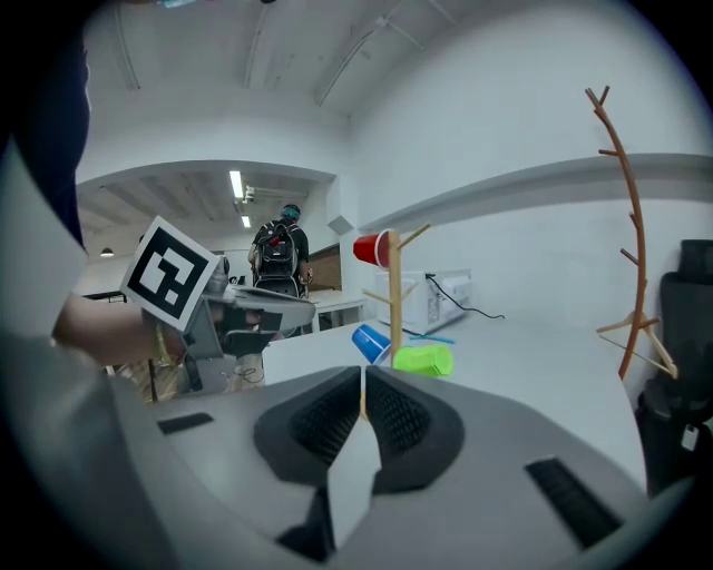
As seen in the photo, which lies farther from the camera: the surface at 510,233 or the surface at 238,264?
surface at 238,264
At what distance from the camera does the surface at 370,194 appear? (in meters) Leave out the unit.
1.53
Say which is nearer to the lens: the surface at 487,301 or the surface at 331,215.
surface at 487,301
